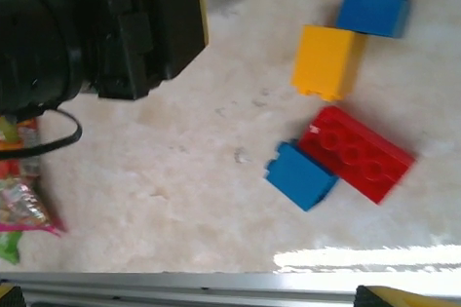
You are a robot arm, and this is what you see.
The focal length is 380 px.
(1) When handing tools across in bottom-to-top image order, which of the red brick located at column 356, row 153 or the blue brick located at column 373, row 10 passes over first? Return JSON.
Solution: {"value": "the red brick"}
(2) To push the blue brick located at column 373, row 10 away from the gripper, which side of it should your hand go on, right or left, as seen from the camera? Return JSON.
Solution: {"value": "left"}
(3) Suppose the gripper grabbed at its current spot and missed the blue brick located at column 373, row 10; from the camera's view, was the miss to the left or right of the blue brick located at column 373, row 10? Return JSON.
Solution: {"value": "left"}
